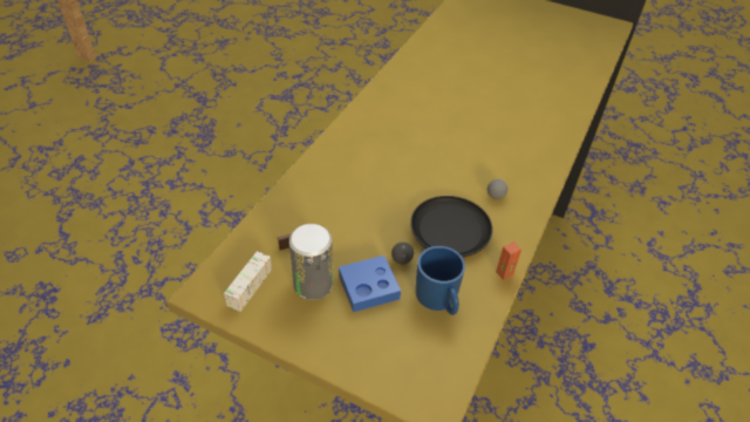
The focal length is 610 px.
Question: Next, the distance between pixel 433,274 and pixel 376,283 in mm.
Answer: 103 mm.

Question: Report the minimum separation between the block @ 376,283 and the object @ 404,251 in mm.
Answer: 14 mm.

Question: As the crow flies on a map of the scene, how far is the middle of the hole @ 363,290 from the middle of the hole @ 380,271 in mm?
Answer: 49 mm.

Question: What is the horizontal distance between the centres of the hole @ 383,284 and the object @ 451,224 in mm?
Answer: 195 mm.

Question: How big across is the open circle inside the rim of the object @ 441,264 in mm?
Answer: 69 mm.

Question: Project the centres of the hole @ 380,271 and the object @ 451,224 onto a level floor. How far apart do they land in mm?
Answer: 178 mm.

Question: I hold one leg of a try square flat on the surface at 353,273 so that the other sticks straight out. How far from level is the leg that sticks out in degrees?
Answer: 90°.

